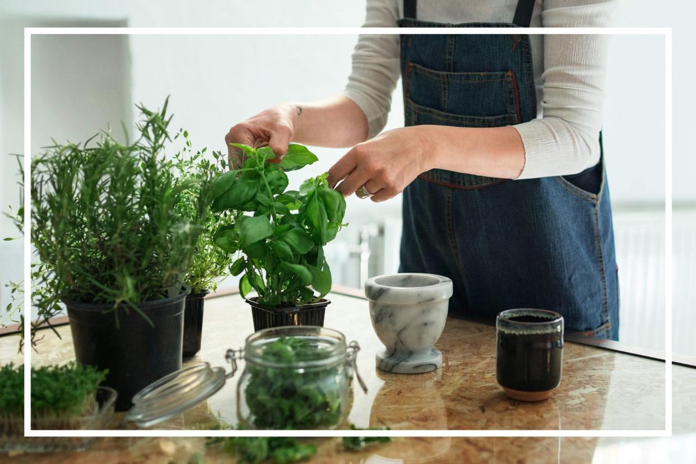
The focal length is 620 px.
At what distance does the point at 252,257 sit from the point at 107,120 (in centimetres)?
112

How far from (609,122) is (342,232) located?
1.14 metres

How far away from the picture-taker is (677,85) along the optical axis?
2.29 m

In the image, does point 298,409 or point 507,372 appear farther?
point 507,372

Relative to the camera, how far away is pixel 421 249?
1285mm

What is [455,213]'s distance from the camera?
119cm

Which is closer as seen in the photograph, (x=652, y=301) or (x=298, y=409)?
(x=298, y=409)

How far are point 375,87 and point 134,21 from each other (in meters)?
0.85

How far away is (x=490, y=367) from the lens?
84 cm

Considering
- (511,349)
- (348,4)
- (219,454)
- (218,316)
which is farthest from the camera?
(348,4)

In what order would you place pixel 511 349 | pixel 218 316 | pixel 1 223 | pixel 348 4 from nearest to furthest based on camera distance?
pixel 511 349 → pixel 218 316 → pixel 1 223 → pixel 348 4

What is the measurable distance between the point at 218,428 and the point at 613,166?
2.23 m

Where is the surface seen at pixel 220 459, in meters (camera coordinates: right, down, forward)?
(-0.12, 0.21, 0.59)

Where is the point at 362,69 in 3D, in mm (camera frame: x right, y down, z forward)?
(32, -351, 1343)

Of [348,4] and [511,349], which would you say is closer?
[511,349]

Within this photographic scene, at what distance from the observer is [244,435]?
0.61 meters

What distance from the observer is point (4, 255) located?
160 cm

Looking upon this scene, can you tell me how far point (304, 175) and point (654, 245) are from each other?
4.65 feet

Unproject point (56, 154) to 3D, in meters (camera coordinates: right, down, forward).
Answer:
(-0.31, -0.08, 0.66)

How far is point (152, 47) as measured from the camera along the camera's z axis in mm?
1799

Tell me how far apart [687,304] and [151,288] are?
2368 mm

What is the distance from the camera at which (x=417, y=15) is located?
1233 mm

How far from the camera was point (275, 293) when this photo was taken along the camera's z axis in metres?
0.82
